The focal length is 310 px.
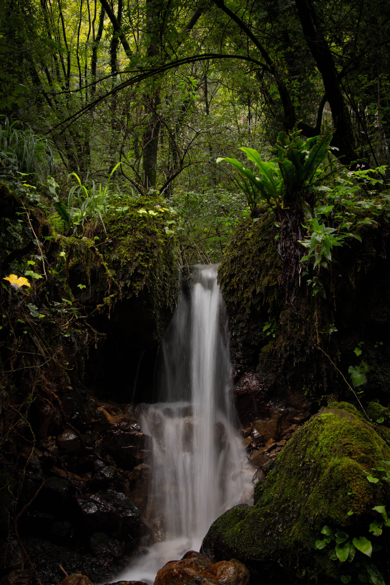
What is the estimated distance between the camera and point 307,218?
3139 mm

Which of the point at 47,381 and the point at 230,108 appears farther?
the point at 230,108

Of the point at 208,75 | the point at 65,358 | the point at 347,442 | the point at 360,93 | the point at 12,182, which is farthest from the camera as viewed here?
the point at 208,75

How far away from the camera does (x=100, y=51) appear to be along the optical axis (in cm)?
904

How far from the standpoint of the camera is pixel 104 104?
5.94 m

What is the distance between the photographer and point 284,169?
3094mm

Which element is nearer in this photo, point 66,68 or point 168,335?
point 168,335

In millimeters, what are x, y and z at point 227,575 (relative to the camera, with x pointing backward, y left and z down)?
(-2094, -219, 1936)

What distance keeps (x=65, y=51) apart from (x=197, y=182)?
3823 millimetres

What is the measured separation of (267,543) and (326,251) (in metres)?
2.28

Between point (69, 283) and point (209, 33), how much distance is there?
17.8 feet

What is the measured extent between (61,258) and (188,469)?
2.96 metres

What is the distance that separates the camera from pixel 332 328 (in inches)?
120

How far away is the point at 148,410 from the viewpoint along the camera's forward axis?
167 inches

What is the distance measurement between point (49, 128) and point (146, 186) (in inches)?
79.9

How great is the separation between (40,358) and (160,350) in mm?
2026

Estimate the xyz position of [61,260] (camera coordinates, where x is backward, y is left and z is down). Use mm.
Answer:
(-3496, 1518, -368)

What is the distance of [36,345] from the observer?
277 centimetres

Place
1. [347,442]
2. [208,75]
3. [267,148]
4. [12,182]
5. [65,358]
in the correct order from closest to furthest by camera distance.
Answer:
1. [347,442]
2. [12,182]
3. [65,358]
4. [208,75]
5. [267,148]

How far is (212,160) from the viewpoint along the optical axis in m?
7.11

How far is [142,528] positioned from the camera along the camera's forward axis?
3.19 m

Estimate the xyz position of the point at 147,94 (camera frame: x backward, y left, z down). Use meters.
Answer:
(-5.73, 0.89, -3.70)

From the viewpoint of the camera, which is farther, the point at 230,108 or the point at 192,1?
the point at 230,108
